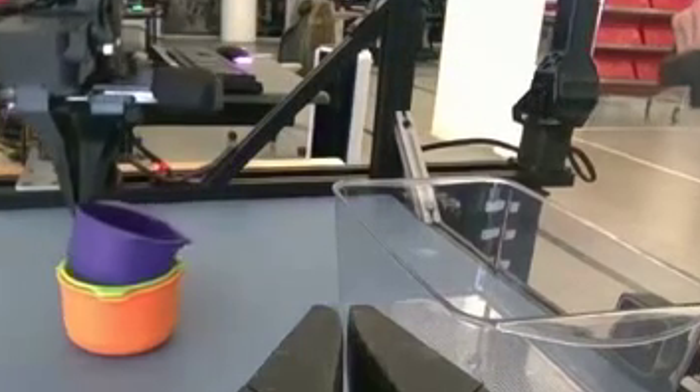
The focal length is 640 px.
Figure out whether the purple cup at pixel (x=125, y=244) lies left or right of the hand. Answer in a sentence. It's left for the purple cup at pixel (x=125, y=244).
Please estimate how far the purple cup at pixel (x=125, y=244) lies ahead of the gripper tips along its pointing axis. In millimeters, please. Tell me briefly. About 281mm.
